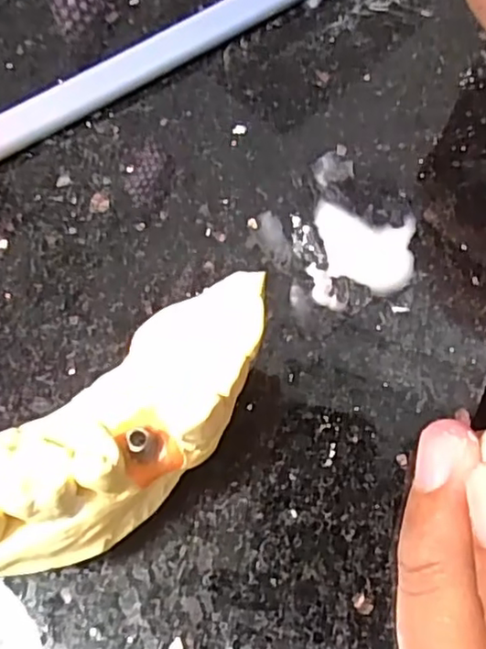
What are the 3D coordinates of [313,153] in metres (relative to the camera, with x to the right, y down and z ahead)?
(0.017, -0.038, 0.142)

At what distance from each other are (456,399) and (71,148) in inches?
3.94

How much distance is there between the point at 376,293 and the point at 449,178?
0.034 meters

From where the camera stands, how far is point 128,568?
4.27 inches

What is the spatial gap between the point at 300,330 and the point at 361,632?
5.6cm

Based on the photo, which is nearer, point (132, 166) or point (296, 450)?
point (296, 450)

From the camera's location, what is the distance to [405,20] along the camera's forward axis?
158mm

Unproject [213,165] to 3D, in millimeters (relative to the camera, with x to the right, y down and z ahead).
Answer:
(-5, -35, 143)

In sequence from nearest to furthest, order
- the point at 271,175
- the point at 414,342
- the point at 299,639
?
the point at 299,639, the point at 414,342, the point at 271,175

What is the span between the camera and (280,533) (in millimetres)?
108

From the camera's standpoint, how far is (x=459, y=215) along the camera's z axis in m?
0.132

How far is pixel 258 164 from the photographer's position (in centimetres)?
14.3

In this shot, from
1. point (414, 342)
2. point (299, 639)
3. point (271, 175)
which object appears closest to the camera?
point (299, 639)

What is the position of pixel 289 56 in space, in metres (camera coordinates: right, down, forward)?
(0.013, -0.064, 0.155)

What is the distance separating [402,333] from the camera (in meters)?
0.122

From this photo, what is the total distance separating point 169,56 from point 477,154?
75mm

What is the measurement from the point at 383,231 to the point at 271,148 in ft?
0.107

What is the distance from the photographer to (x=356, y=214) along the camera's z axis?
134 millimetres

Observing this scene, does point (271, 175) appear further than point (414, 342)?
Yes

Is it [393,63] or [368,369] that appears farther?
[393,63]

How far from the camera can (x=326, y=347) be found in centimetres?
12.2

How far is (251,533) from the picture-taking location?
0.356ft

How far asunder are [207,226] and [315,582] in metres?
0.075
